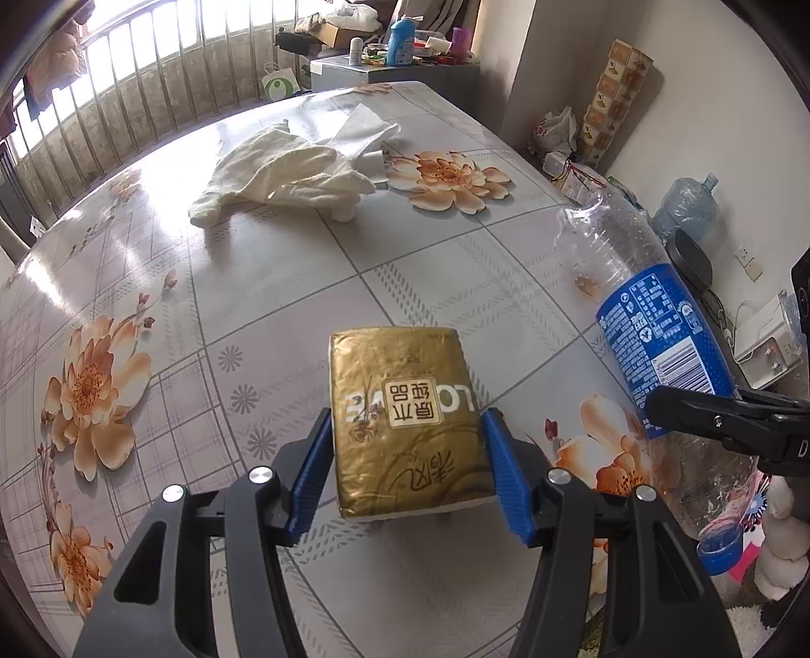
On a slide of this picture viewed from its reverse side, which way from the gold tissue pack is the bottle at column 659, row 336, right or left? Left
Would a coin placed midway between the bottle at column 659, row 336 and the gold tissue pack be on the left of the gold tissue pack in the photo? No
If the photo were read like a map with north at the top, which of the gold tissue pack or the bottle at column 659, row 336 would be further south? The gold tissue pack
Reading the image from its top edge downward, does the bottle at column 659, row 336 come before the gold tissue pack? Yes
